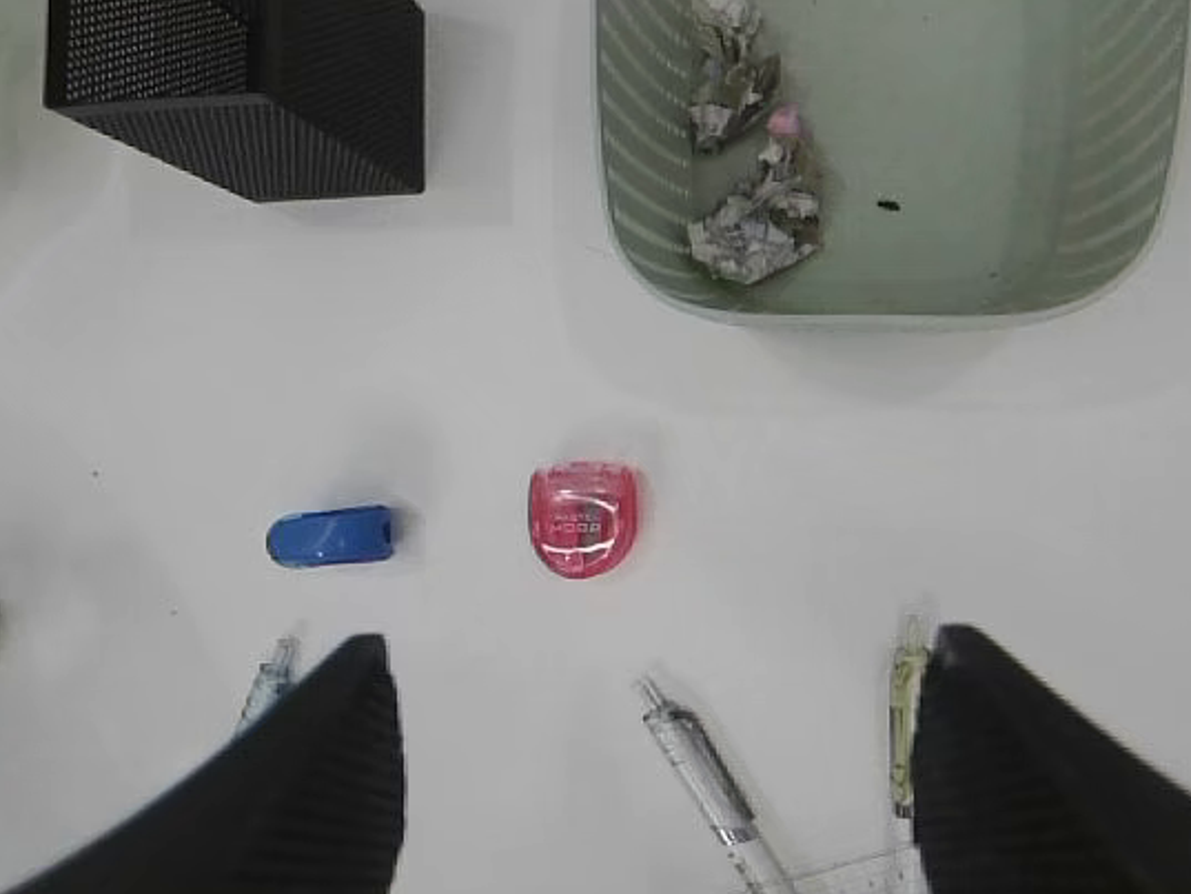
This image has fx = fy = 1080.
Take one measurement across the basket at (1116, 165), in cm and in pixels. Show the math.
Actual span ≈ 15.4 cm
Edges: (599, 129), (1176, 129)
Apparent span = 1176 - 599 = 577 px
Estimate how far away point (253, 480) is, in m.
0.421
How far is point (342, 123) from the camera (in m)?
0.352
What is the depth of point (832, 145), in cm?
38.1
